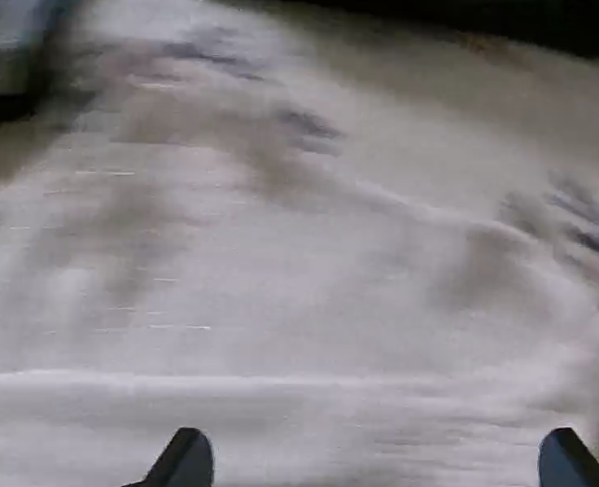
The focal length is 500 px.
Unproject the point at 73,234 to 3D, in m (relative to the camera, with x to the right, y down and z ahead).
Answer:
(-0.133, -0.008, 0.271)

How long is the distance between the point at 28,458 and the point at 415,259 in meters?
0.253

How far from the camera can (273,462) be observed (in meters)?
0.226

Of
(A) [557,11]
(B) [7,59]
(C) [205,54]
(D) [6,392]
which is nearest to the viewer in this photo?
(D) [6,392]

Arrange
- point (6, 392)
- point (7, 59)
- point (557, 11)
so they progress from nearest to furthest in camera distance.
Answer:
1. point (6, 392)
2. point (7, 59)
3. point (557, 11)

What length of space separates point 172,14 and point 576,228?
1.316ft

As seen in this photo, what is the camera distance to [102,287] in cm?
26.1

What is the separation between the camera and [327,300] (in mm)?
285

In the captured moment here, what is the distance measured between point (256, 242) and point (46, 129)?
0.563ft

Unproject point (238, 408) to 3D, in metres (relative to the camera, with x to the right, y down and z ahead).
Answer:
(-0.032, 0.081, 0.238)

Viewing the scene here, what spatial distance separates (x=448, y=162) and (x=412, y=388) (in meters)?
0.197

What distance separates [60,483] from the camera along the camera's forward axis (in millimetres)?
199

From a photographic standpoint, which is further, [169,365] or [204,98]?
[204,98]

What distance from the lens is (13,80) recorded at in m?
0.302

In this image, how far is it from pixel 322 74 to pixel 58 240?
24.8 cm

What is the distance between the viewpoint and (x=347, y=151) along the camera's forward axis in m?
0.359

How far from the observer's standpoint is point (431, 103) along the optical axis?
1.359 feet

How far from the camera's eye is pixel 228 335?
261mm

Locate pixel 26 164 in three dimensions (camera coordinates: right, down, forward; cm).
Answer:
(-18.1, -5.5, 29.0)

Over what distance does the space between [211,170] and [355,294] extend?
12.2 centimetres

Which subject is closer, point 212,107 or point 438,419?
point 438,419

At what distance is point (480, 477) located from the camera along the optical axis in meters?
0.234

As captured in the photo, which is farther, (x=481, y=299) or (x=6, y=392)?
(x=481, y=299)
